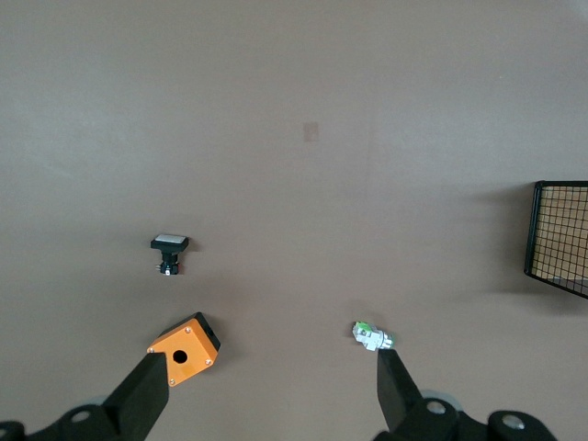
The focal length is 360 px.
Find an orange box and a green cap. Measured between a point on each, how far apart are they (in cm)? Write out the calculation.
Orange box: at (184, 348), depth ≈ 53.1 cm
Green cap: at (372, 335), depth ≈ 56.9 cm
Gap in the image plane ≈ 29.0 cm
Depth gap = 56.9 - 53.1 = 3.8 cm
Distance = sqrt(gap in the image plane^2 + depth gap^2) = sqrt(29.0^2 + 3.8^2) = 29.2 cm
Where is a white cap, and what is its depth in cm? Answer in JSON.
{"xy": [170, 251], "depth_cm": 54.7}
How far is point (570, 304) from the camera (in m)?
0.603
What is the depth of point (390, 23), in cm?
54.2
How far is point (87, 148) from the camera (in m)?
0.555
